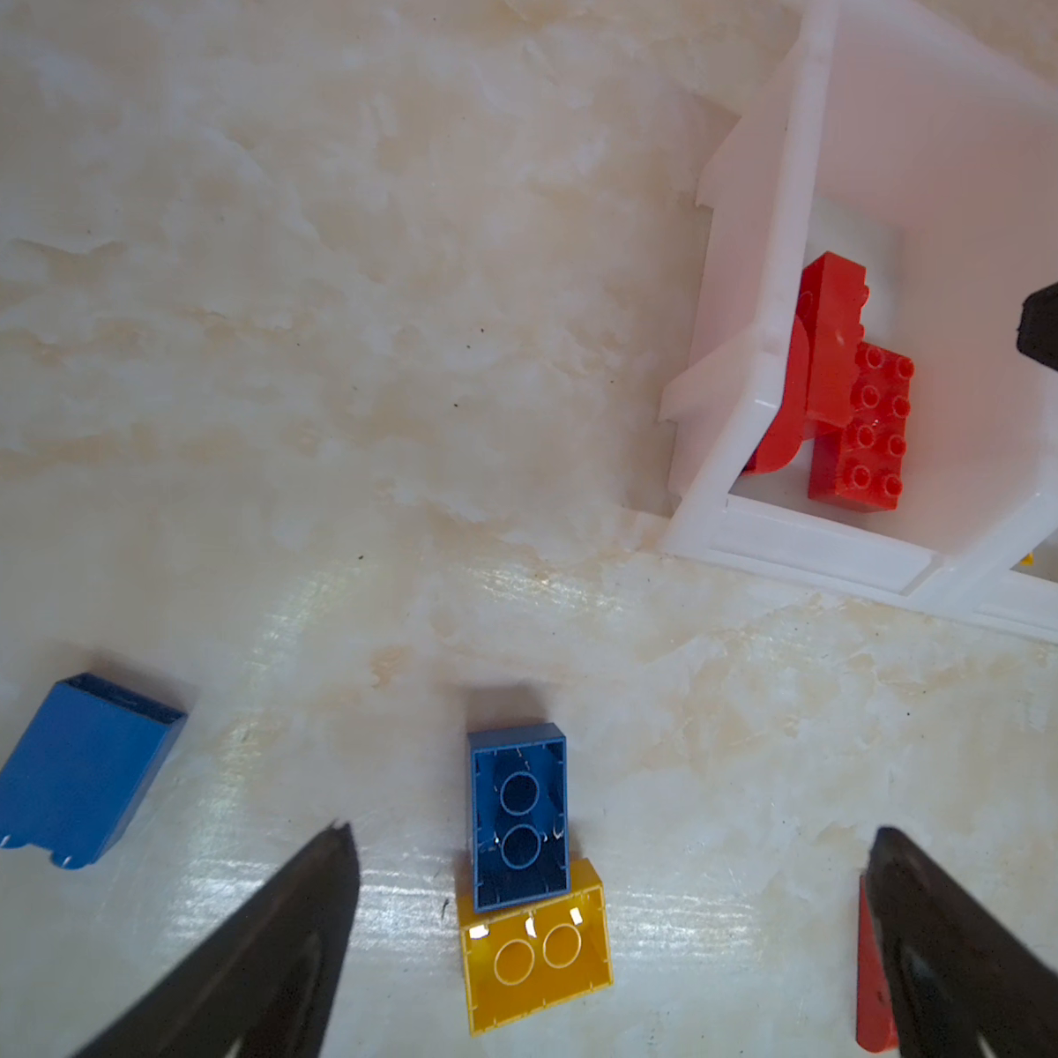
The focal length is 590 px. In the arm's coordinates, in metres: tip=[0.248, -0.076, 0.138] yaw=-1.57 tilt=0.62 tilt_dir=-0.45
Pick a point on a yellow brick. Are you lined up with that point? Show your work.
Yellow brick: pixel (538, 949)
Where the gripper would land if lowered vertically: (500, 699)
Gap right in the picture ≈ 0.010 m
Gap up in the picture ≈ -0.073 m
Picture right, in the arm's axes = (cos(yaw), sin(yaw)) = (cos(-1.57), sin(-1.57)) = (0.001, -1.000)
Picture up, in the arm's axes = (-sin(yaw), cos(yaw)) = (1.000, 0.001)
Move = gap right * picture right + gap up * picture up = 0.010 * (0.001, -1.000) + (-0.073) * (1.000, 0.001) = (-0.073, -0.010) m
Target = tip + move = (0.248, -0.076) + (-0.073, -0.010) = (0.175, -0.086) m
Distance to move = sqrt((-0.073)^2 + (-0.010)^2) = 0.074 m
Lined up (within 0.02 m)? 0.074 >= 0.02, so no
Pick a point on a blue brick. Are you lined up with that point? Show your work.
Blue brick: pixel (73, 780)
Where the gripper would land if lowered vertically: (500, 699)
Gap right in the picture ≈ -0.120 m
Gap up in the picture ≈ -0.011 m
Picture right, in the arm's axes = (cos(yaw), sin(yaw)) = (cos(-1.57), sin(-1.57)) = (0.001, -1.000)
Picture up, in the arm's axes = (-sin(yaw), cos(yaw)) = (1.000, 0.001)
Move = gap right * picture right + gap up * picture up = -0.120 * (0.001, -1.000) + (-0.011) * (1.000, 0.001) = (-0.011, 0.120) m
Target = tip + move = (0.248, -0.076) + (-0.011, 0.120) = (0.237, 0.044) m
Distance to move = sqrt((-0.011)^2 + 0.120^2) = 0.121 m
Lined up (within 0.02 m)? 0.121 >= 0.02, so no
